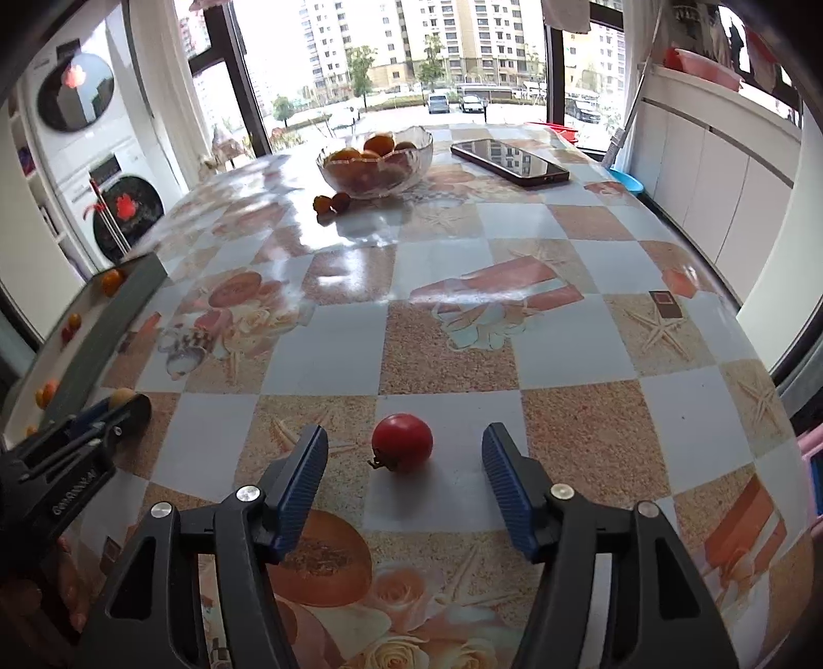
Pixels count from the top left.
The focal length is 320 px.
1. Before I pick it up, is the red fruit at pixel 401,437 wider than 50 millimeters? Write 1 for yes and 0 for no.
0
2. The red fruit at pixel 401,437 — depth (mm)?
110 millimeters
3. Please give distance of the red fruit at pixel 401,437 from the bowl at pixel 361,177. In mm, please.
245 millimeters
